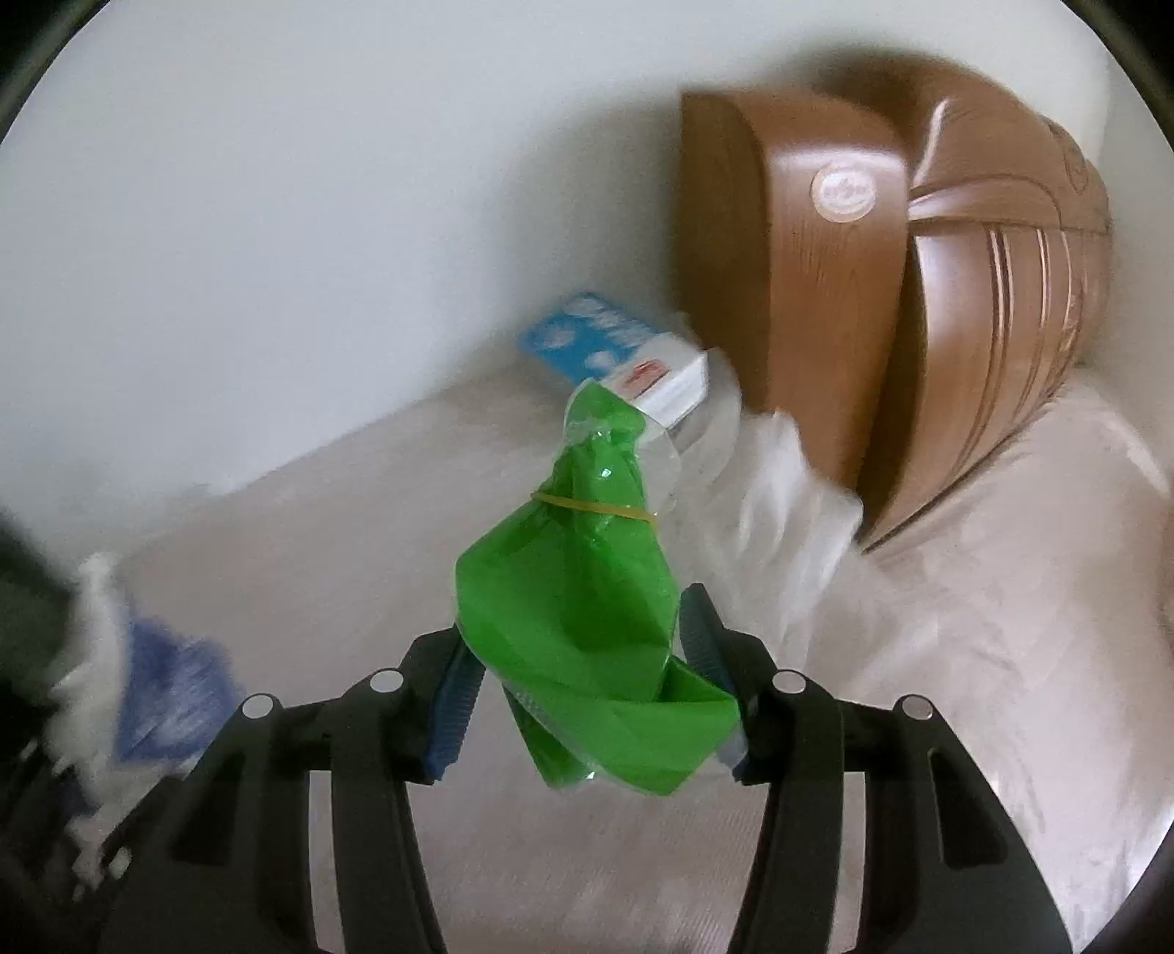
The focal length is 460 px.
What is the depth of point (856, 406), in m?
0.288
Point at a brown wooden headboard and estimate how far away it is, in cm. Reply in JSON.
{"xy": [881, 279], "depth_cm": 21.9}
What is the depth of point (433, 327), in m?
0.266
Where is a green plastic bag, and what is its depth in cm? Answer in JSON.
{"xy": [588, 602], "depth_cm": 8.8}
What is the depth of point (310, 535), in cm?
25.7
